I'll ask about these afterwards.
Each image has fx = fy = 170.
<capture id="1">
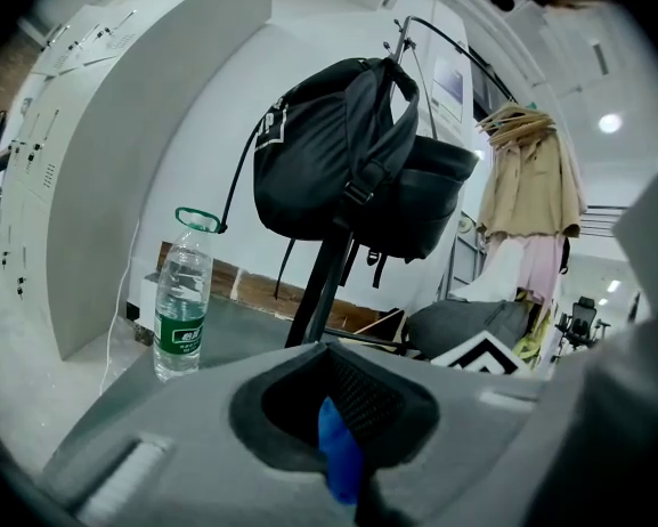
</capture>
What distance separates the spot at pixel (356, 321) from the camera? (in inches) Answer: 33.0
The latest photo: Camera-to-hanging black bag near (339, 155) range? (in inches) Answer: 8.4
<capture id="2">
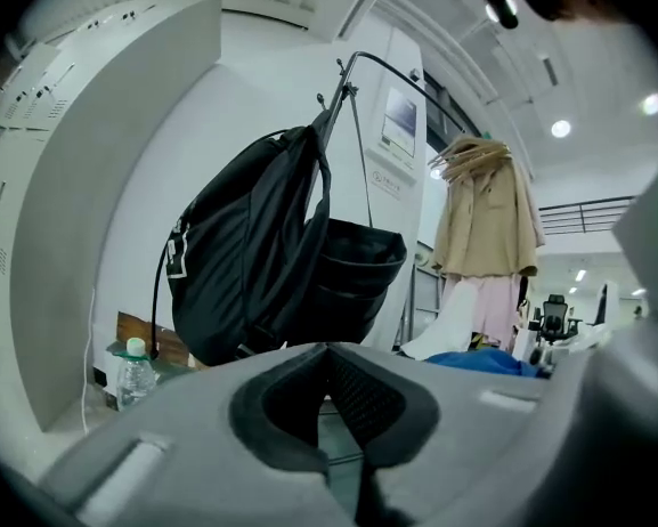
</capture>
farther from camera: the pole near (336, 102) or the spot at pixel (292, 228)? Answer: pole near (336, 102)
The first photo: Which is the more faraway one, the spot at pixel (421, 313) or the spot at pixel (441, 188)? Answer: spot at pixel (421, 313)
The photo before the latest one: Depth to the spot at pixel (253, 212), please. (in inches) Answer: 26.0
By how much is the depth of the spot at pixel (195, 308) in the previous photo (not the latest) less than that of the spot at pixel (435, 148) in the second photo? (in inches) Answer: 62.1
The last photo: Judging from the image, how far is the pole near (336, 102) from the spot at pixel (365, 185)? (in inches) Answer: 21.9
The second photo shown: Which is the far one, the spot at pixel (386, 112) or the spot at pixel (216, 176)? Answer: spot at pixel (386, 112)
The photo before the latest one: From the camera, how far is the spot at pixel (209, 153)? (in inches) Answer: 22.4
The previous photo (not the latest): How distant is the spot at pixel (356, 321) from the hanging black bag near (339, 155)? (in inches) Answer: 30.5
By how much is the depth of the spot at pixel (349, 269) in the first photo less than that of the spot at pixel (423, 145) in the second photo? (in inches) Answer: 24.0
